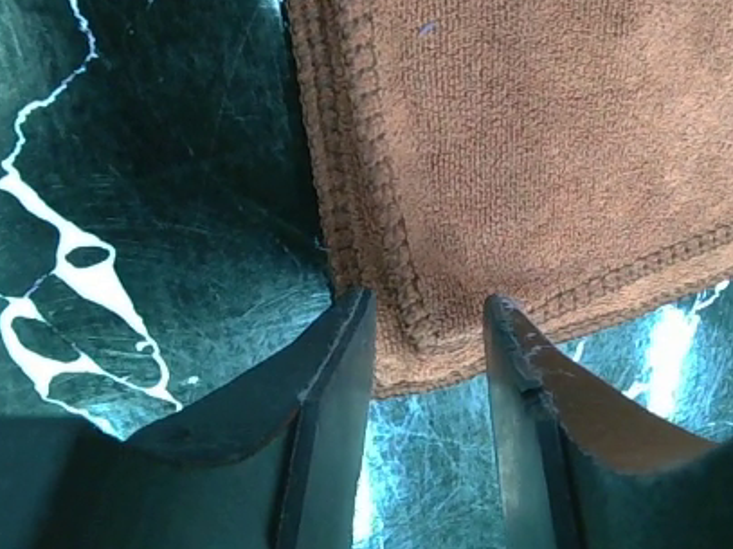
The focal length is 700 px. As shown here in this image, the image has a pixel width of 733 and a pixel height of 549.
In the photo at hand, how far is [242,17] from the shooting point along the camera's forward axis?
0.123 m

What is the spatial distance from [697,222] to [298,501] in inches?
5.51

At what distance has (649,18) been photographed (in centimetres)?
14.2

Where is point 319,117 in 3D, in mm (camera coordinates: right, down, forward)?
(-9, -30, 135)

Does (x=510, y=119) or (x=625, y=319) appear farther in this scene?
(x=625, y=319)

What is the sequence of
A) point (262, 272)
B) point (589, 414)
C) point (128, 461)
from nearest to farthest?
point (128, 461), point (589, 414), point (262, 272)

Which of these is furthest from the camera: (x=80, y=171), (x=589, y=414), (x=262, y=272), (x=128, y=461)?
(x=262, y=272)

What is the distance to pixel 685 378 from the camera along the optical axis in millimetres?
227

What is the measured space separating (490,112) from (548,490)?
83 mm

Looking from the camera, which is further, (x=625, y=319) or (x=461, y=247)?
(x=625, y=319)

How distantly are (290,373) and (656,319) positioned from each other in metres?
0.144

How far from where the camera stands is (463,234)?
0.157 meters

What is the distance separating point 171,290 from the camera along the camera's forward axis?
146 mm

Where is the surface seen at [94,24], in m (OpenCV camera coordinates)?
(-0.044, -0.041, 0.116)

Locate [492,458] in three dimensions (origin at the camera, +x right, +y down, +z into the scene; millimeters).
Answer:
(38, 55, 211)

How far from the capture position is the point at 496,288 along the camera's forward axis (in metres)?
0.165

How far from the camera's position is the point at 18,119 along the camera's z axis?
120 mm

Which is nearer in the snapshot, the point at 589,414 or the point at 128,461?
the point at 128,461

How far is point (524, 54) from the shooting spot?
13.8cm

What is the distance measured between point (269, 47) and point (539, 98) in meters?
0.057

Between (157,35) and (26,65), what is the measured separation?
2.1 cm

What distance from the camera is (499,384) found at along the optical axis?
137mm

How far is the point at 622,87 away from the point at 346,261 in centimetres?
7.2
